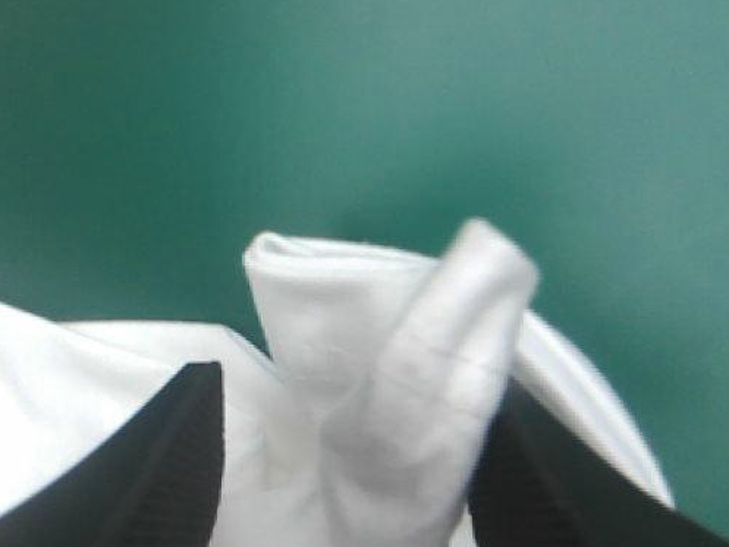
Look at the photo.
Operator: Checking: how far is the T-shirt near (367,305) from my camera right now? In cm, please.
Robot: 13.3 cm
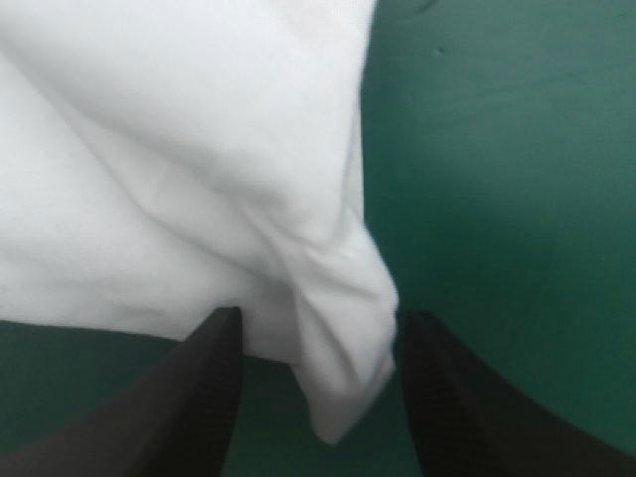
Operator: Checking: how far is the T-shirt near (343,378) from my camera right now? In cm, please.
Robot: 11.4 cm
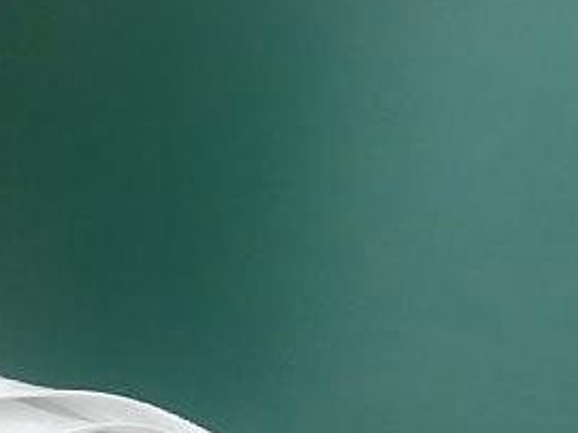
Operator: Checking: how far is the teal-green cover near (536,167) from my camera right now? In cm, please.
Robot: 55.2 cm
